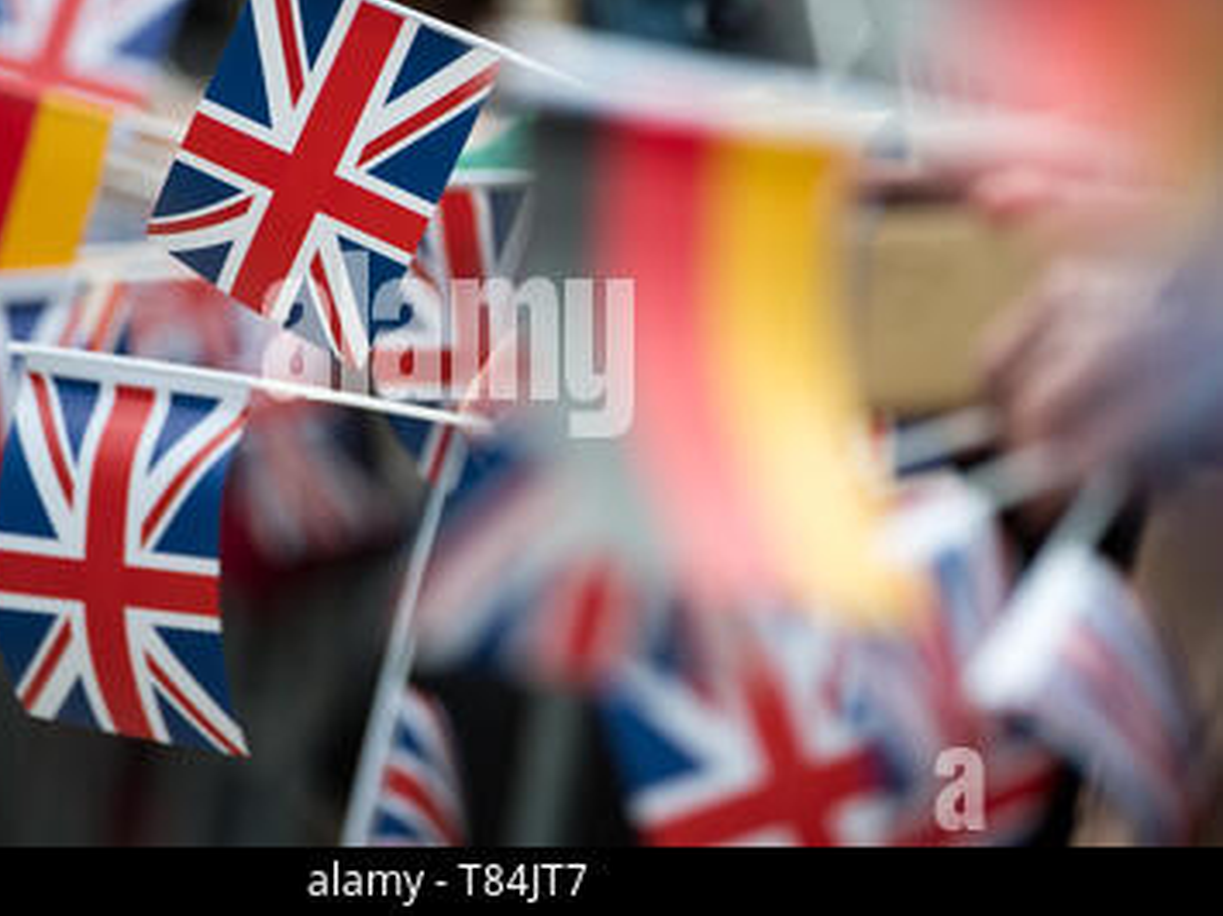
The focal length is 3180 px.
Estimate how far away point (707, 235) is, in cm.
192.1
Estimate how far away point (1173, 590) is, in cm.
198.3
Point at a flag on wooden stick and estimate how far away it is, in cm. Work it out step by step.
Location: (322, 153)
Endpoints: (260, 311), (380, 1)
Span in pixels = sqrt((380 - 260)**2 + (311 - 1)**2) = 332 px
Real span ~ 18.1 cm
Depth = focal length * real span / span in pixels = 3180 * 18.1 / 332 = 173.4 cm
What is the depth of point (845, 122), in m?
1.93
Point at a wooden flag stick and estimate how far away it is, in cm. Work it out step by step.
Location: (235, 383)
Endpoints: (12, 349), (490, 425)
Span in pixels = sqrt((490 - 12)**2 + (425 - 349)**2) = 484 px
Real span ~ 26.8 cm
Depth = focal length * real span / span in pixels = 3180 * 26.8 / 484 = 176.1 cm
